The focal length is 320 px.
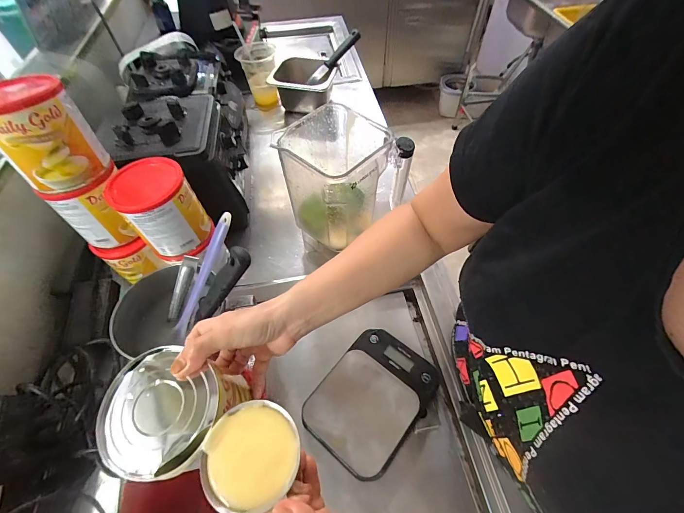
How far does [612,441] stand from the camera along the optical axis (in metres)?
0.18

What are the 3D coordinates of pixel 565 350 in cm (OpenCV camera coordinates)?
(14.9, 6.3, 21.5)

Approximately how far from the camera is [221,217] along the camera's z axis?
0.44m

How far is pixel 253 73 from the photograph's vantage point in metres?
0.89

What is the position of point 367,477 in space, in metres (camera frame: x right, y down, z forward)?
(0.034, 0.294, 0.430)

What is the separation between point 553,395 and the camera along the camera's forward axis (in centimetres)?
21.8

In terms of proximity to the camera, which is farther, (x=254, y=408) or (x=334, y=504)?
(x=334, y=504)

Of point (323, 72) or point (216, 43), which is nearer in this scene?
point (323, 72)

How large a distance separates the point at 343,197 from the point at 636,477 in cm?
38.4

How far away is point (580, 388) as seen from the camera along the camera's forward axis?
20.4cm

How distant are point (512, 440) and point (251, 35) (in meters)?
1.24

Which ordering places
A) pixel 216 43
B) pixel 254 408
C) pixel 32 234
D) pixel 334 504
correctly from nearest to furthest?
pixel 254 408, pixel 334 504, pixel 32 234, pixel 216 43

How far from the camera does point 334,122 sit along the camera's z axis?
0.53m

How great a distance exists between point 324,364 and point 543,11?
1673mm

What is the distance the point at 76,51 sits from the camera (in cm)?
83.0

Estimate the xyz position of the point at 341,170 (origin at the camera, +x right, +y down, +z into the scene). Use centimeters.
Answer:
(-0.1, -16.3, 61.3)

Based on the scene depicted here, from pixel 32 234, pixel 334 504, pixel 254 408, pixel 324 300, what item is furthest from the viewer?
pixel 32 234

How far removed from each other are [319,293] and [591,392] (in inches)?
8.77

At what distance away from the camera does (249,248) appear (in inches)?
25.72

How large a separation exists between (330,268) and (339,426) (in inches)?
10.41

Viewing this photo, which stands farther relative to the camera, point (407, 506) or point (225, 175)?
point (225, 175)

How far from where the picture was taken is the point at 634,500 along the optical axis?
171 millimetres

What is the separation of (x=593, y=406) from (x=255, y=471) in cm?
23.3
